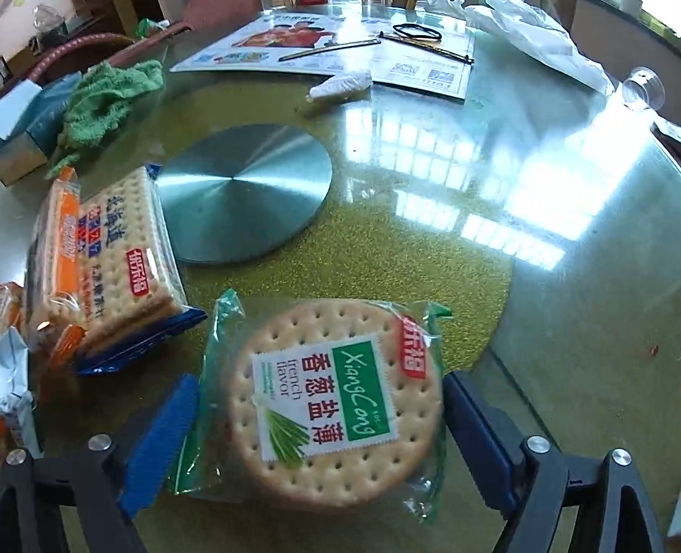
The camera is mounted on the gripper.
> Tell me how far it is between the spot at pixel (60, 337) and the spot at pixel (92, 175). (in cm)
~17.9 cm
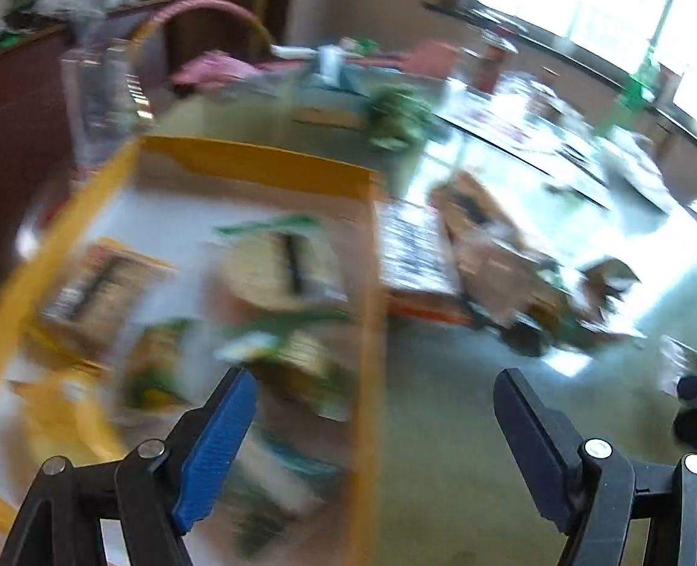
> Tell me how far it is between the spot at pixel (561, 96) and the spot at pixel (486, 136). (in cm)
~116.1 cm
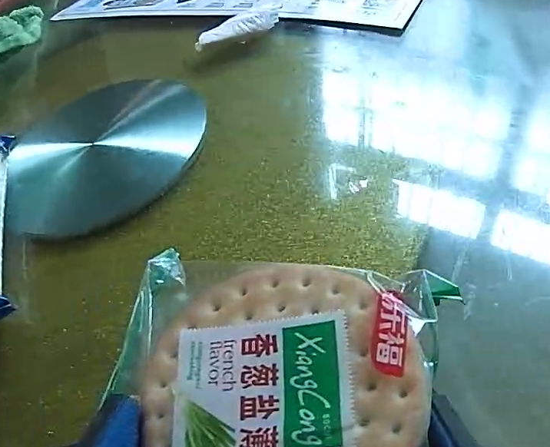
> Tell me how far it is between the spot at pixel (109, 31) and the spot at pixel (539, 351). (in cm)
~34.7 cm
